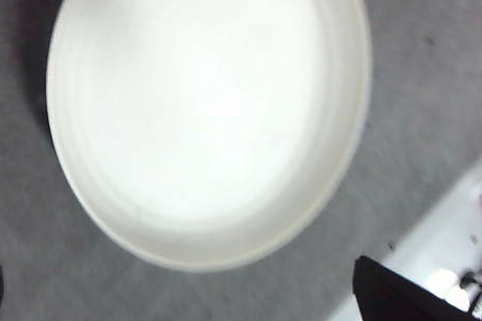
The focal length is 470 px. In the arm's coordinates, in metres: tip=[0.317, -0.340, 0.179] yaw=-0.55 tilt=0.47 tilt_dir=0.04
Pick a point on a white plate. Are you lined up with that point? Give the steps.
White plate: at (209, 85)
Where the gripper would land: (82, 193)
Offset right in the picture ≈ 0.079 m
Offset up in the picture ≈ 0.058 m
Picture right, in the arm's axes = (cos(yaw), sin(yaw)) = (cos(-0.55), sin(-0.55)) = (0.853, -0.523)
Picture up, in the arm's axes = (-sin(yaw), cos(yaw)) = (0.523, 0.853)
Move = offset right · picture right + offset up · picture up = 0.079 · (0.853, -0.523) + 0.058 · (0.523, 0.853) = (0.098, 0.008) m
Target = tip + move = (0.317, -0.340) + (0.098, 0.008) = (0.415, -0.332) m
Length of the move = √(0.098² + 0.008²) = 0.098 m
Lined up (within 0.02 m)? 0.098 ≥ 0.02, so no
